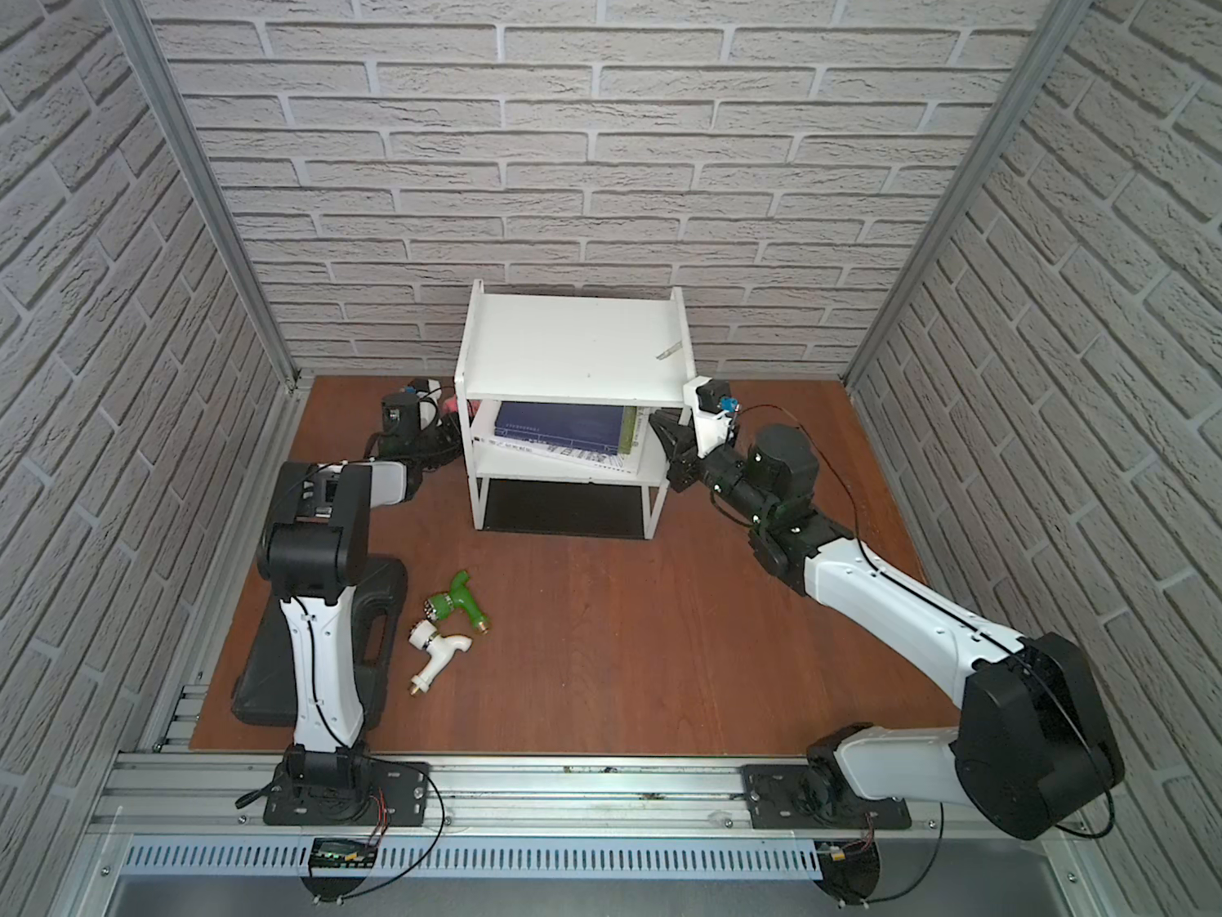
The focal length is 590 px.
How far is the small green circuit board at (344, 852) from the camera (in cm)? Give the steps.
Edge pixels: (311, 851), (377, 854)
Physical size ≈ 8.4 cm
Size in the image = sqrt((377 - 311)^2 + (854 - 851)^2) = 66 px
Depth = focal length * physical size / size in the image = 590 * 8.4 / 66 = 75.1 cm
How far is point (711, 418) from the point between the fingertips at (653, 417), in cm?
13.4
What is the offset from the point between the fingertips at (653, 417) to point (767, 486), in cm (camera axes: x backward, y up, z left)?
16.0, -7.9, -9.3
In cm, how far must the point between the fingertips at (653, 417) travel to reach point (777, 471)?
21.3
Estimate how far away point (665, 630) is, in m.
0.901
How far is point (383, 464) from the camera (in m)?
0.775
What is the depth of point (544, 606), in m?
0.921
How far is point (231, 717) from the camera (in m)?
0.771
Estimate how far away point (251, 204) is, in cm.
97.1
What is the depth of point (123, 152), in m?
0.772
